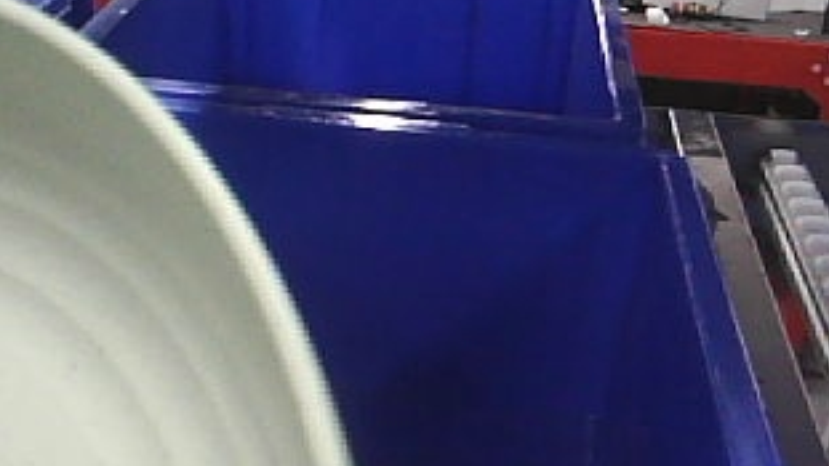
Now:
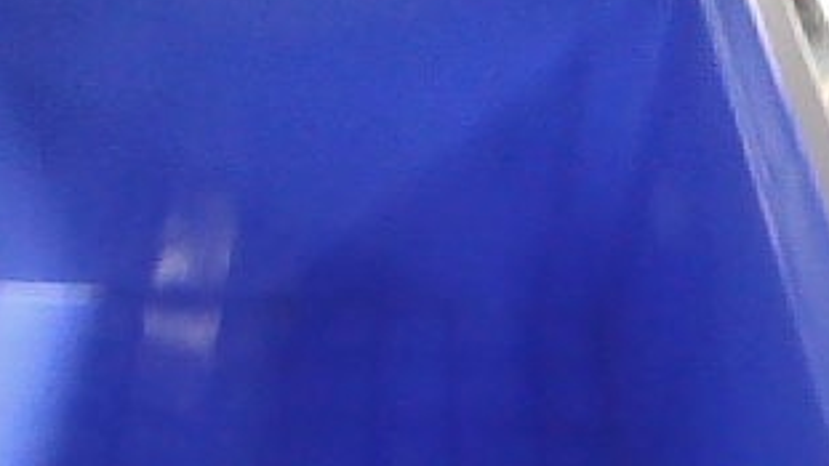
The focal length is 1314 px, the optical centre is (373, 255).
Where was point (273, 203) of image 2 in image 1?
[372, 316]
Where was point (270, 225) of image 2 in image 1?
[369, 332]
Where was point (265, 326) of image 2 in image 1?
[357, 406]
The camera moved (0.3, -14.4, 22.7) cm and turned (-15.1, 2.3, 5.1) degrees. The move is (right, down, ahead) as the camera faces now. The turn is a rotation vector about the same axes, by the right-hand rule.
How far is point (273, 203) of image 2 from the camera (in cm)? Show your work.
Same point in image 1: (372, 316)
Lens distortion: small
Without the rotation = (372, 316) rotated by (15.1, -2.3, -5.1) degrees = (308, -32)
Parallax in y = -32 - 203 = -235 px
Pixels from centre = -32 - 255 = -287 px
Depth = (focal length × move down - pixels from centre × move ahead) / parallax = (1314 × (-14.4) - (-287) × 22.7) / (-235) = (-18921.6 - (-6514.9)) / (-235) = -12406.7 / (-235) = 52.8 cm
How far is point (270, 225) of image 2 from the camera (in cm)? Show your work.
Same point in image 1: (369, 332)
Lens distortion: small
Without the rotation = (369, 332) rotated by (15.1, -2.3, -5.1) degrees = (307, -15)
Parallax in y = -15 - 225 = -240 px
Pixels from centre = -15 - 255 = -270 px
Depth = (focal length × move down - pixels from centre × move ahead) / parallax = (1314 × (-14.4) - (-270) × 22.7) / (-240) = (-18921.6 - (-6129)) / (-240) = -12792.6 / (-240) = 53.3 cm
